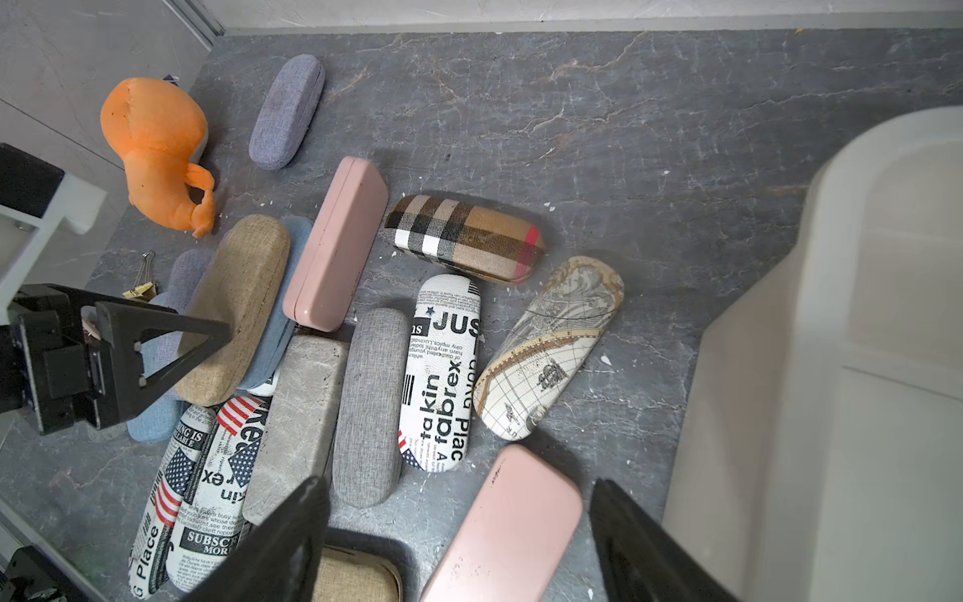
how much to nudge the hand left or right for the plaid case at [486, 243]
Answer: 0.7 in right
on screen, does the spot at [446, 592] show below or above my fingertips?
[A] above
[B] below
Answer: [B] below
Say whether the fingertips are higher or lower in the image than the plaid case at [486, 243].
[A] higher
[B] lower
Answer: [B] lower
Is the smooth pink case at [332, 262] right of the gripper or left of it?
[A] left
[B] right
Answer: [A] left
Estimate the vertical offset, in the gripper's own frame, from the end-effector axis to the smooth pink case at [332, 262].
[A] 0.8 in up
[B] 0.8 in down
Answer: [B] 0.8 in down
